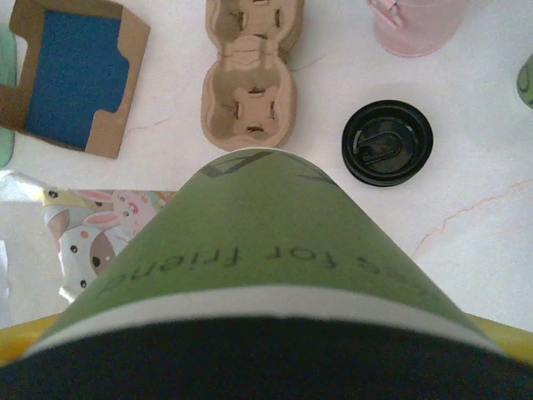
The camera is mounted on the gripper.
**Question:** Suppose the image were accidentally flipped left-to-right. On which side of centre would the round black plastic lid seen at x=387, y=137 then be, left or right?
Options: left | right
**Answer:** left

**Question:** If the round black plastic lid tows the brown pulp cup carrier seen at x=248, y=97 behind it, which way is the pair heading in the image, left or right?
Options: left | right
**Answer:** right

